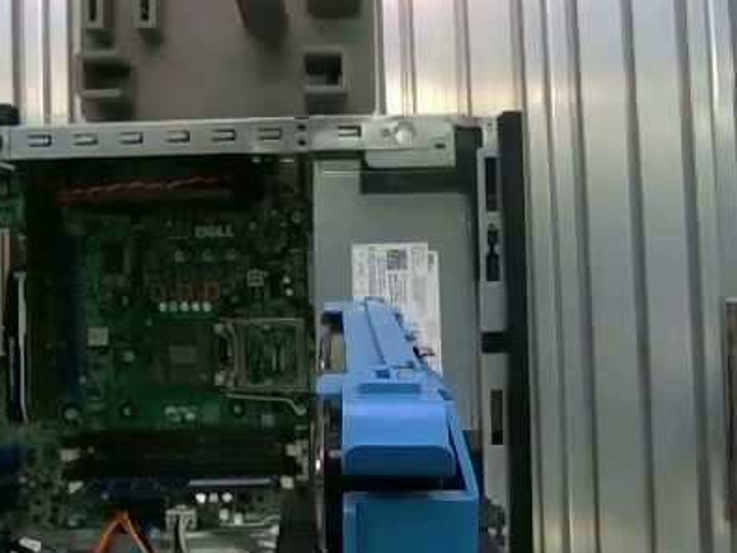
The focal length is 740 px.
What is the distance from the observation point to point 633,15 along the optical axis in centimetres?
53.4

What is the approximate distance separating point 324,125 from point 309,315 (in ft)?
0.60

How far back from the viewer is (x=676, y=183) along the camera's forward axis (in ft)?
1.76

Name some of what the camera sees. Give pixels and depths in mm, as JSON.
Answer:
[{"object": "disk", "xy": [395, 518], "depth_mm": 115}]

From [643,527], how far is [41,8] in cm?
57.0

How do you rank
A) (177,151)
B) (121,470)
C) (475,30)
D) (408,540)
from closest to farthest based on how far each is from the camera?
(408,540), (177,151), (121,470), (475,30)

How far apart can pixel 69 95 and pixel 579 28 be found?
37.0 cm

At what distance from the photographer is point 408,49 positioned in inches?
20.70

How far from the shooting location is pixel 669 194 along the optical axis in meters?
0.54

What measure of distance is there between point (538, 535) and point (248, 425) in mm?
221

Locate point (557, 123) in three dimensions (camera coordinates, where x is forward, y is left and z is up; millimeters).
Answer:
(532, -135, 110)

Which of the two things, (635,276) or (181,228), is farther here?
(635,276)

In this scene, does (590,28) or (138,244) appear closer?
(138,244)

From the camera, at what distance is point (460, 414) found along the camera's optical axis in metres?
0.37

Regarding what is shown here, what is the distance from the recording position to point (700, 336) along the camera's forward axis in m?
0.54

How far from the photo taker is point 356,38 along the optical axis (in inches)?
20.37

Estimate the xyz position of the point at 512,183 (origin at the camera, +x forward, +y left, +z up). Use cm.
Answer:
(35.6, -6.9, 4.5)

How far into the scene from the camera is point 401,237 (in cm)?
36.6
